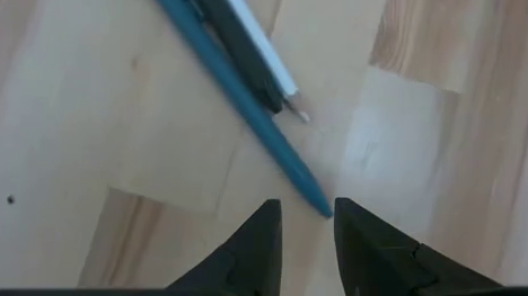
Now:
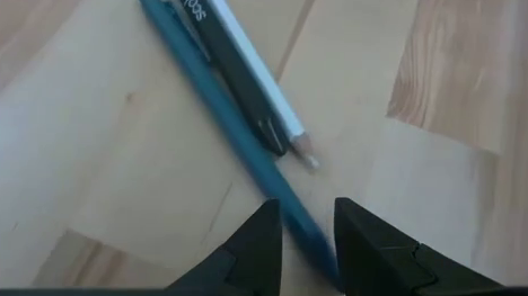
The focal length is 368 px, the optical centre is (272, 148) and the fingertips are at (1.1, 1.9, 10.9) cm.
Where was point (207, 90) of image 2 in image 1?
[202, 48]
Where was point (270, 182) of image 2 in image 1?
[269, 136]
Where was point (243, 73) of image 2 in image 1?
[237, 33]
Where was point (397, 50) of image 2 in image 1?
out of view
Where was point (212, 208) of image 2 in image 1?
[224, 161]
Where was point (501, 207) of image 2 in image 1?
[456, 140]
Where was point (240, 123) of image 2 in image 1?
[238, 81]
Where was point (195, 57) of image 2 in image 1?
[186, 12]
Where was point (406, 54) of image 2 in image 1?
out of view
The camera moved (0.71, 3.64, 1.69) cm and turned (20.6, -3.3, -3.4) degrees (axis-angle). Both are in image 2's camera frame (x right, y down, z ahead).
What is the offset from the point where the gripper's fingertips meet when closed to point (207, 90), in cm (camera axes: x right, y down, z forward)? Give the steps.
Same point in image 1: (202, 48)
Lens distortion: small
Corrected for the turn = (202, 48) rotated by (-20.6, 3.3, 3.4) degrees = (228, 180)
Parallax in y = 180 - 90 = 90 px
Pixels from centre = 180 - 148 = 32 px
Depth = (focal length · move down - pixels from centre · move ahead) / parallax = (368 · 3.64 - 32 · 1.69) / 90 = (1339.52 - 54.08) / 90 = 1285.44 / 90 = 14.3 cm
Right of the camera = (x - centre x) · depth / focal length = (207 - 272) · 14.3 / 368 = -2.5 cm
Down from the camera = (y - centre y) · depth / focal length = (90 - 148) · 14.3 / 368 = -2.3 cm
Offset = (right, down, depth) - fingertips = (-2.5, -2.3, 14.3) - (1.1, 1.9, 10.9) = (-3.6, -4.2, 3.4) cm
Between the fingers? no
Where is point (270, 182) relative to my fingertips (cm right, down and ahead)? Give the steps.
Same point in image 1: (269, 136)
Lens distortion: small
Corrected for the turn = (269, 136) rotated by (-20.6, 3.3, 3.4) degrees = (287, 273)
Parallax in y = 273 - 182 = 91 px
Pixels from centre = 273 - 148 = 125 px
Depth = (focal length · move down - pixels from centre · move ahead) / parallax = (368 · 3.64 - 125 · 1.69) / 91 = (1339.52 - 211.25) / 91 = 1128.27 / 91 = 12.4 cm
Right of the camera = (x - centre x) · depth / focal length = (270 - 272) · 12.4 / 368 = -0.1 cm
Down from the camera = (y - centre y) · depth / focal length = (182 - 148) · 12.4 / 368 = 1.1 cm
Offset = (right, down, depth) - fingertips = (-0.1, 1.1, 12.4) - (1.1, 1.9, 10.9) = (-1.2, -0.8, 1.5) cm
Between the fingers? no
